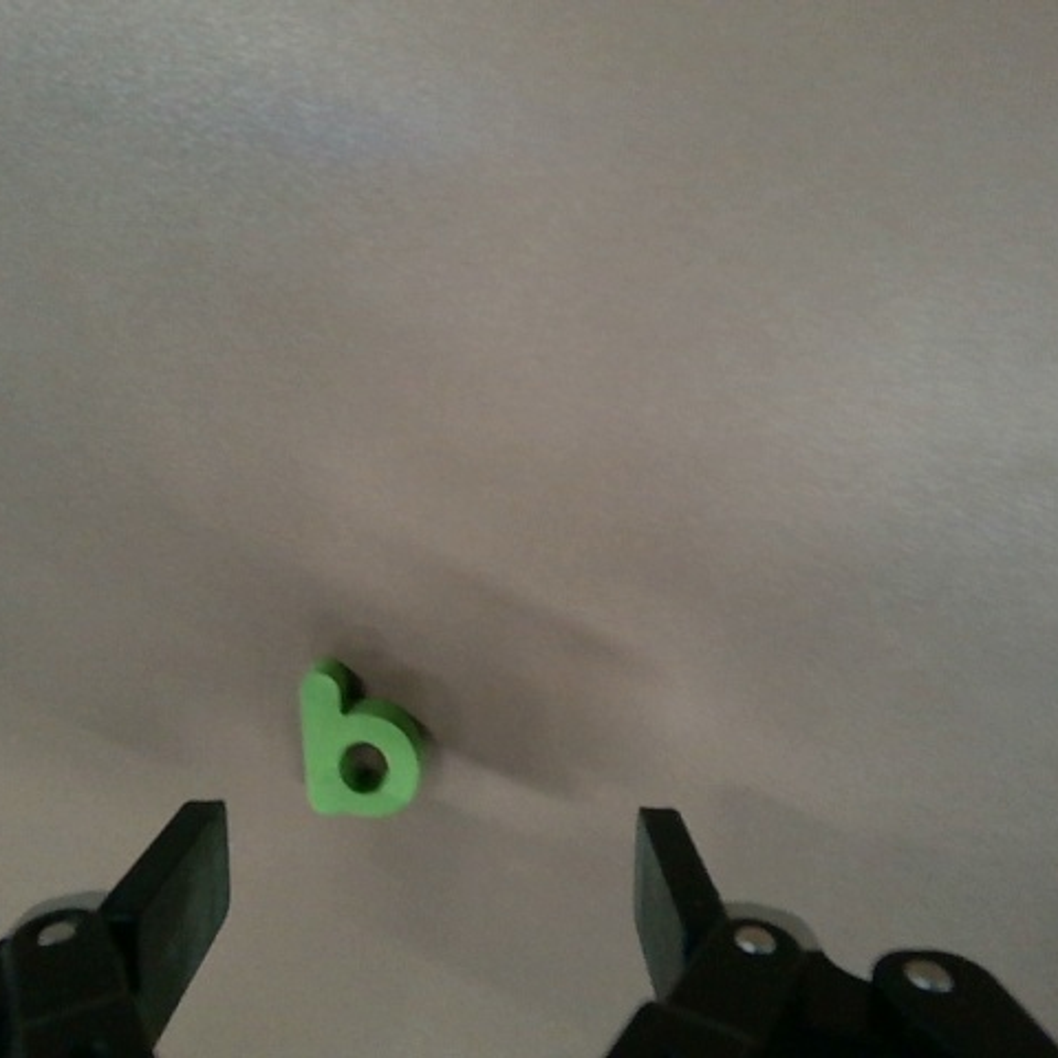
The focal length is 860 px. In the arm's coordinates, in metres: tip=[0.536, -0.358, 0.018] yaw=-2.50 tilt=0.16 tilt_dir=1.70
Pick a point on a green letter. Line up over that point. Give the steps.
Green letter: at (355, 746)
Where the gripper would land: (445, 800)
Offset right in the image ≈ -0.018 m
Offset up in the image ≈ 0.015 m
Image right, in the arm's axes = (cos(yaw), sin(yaw)) = (cos(-2.50), sin(-2.50)) = (-0.801, -0.598)
Image up, in the arm's axes = (-sin(yaw), cos(yaw)) = (0.598, -0.801)
Move = offset right · image right + offset up · image up = -0.018 · (-0.801, -0.598) + 0.015 · (0.598, -0.801) = (0.023, -0.001) m
Target = tip + move = (0.536, -0.358) + (0.023, -0.001) = (0.559, -0.359) m
Distance to move = √(0.023² + (-0.001)²) = 0.023 m
Lined up before the move (within 0.02 m)? 0.023 ≥ 0.02, so no
